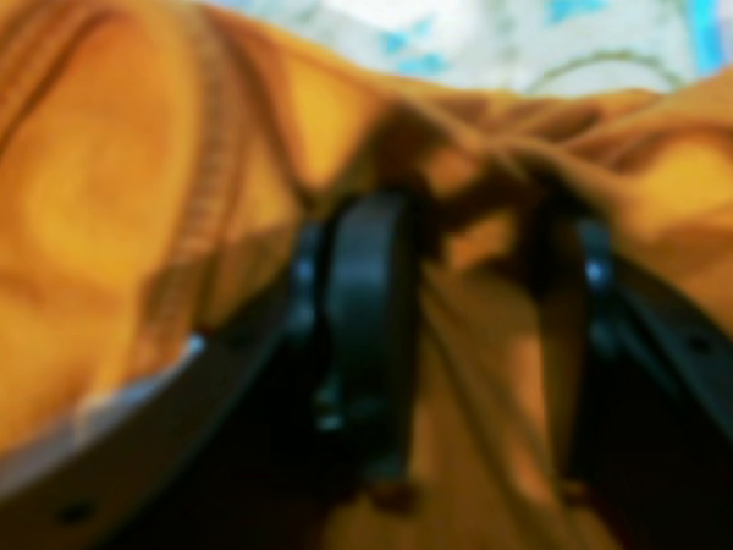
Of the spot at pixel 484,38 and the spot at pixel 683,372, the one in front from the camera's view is the spot at pixel 683,372.
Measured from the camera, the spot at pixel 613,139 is 0.099 meters away.
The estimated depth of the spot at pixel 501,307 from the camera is 0.107 meters.
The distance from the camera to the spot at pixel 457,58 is 0.108 meters.
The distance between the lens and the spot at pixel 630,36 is 0.108 meters.
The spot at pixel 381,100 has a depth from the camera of 0.103 meters.
